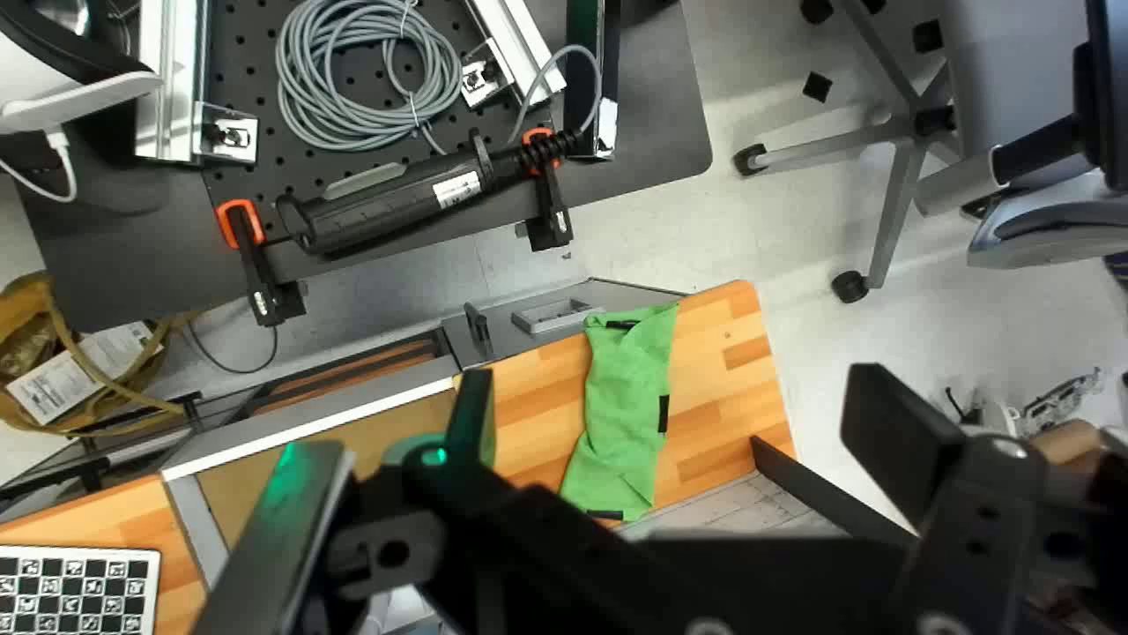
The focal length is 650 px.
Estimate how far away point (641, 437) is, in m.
0.787
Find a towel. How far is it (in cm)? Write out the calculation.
Position in the image: (622, 406)
Edge pixels: (585, 402), (667, 414)
Size in pixels = sqrt((667 - 585)**2 + (414 - 402)**2) = 83 px
Actual size ~ 10.3 cm
Depth = focal length * actual size / size in pixels = 650 * 10.3 / 83 = 80.7 cm
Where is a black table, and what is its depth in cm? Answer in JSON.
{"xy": [608, 185], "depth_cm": 66.3}
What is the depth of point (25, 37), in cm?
43.6
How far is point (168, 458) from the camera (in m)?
0.805
